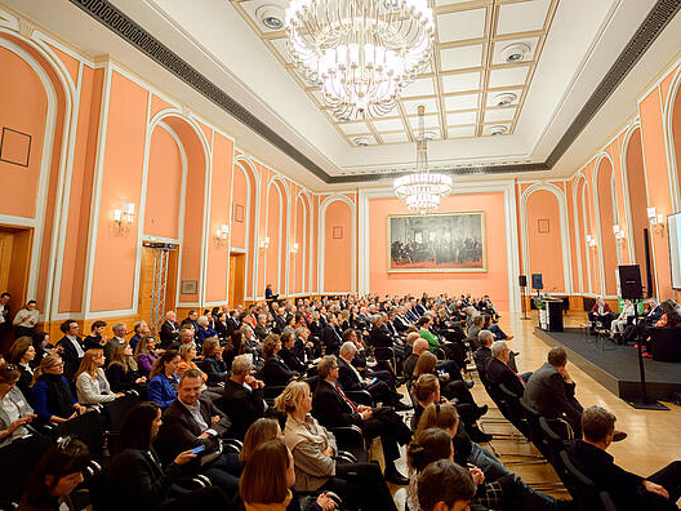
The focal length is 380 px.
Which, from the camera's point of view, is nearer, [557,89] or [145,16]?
[145,16]

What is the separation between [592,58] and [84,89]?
914 centimetres

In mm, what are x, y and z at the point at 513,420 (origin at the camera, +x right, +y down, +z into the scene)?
(1550, 1460, 3197)

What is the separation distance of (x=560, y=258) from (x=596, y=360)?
9843mm

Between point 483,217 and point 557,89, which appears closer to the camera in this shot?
point 557,89

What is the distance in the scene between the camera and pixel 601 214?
37.0 ft

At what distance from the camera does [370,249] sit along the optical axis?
662 inches

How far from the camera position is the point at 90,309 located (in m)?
6.65

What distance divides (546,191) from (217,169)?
12.2m

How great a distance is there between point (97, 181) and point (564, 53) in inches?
374

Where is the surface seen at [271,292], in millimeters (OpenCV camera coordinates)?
(-2186, 1215, 12696)

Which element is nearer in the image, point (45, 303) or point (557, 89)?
point (45, 303)

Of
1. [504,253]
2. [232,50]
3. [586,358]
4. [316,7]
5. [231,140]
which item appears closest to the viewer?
[316,7]

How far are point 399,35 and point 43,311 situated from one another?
6.56 metres

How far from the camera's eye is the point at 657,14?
5385 mm

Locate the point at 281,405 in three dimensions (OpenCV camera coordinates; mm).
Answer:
(-362, 970, 2479)

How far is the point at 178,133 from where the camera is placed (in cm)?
924

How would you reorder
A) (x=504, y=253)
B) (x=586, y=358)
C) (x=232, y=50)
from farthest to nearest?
(x=504, y=253) → (x=232, y=50) → (x=586, y=358)

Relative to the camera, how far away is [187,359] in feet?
13.4

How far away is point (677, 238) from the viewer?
21.2 ft

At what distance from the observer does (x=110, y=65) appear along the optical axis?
6.94 metres

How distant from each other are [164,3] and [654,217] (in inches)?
385

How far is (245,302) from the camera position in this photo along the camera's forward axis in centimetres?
1191
